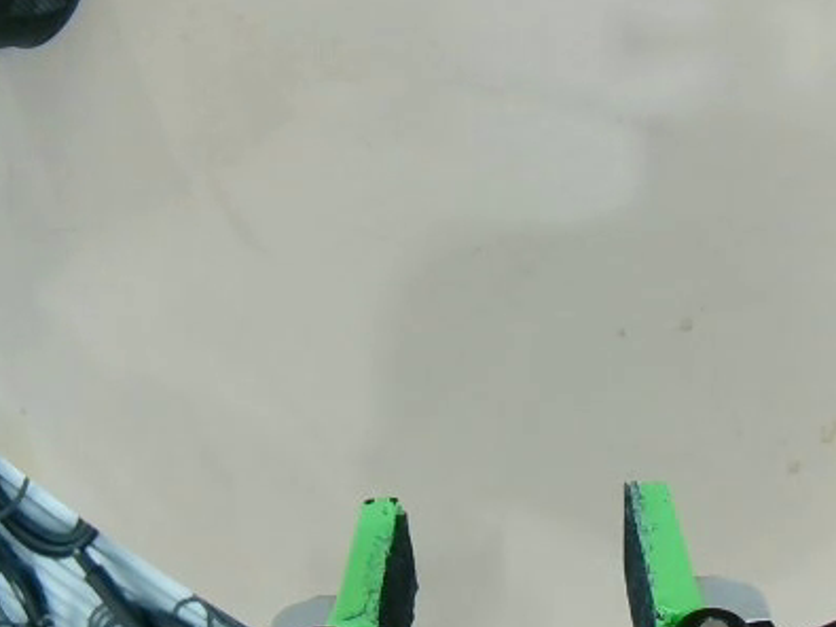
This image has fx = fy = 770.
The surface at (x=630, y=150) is 0 cm above the table.
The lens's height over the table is 29 cm.
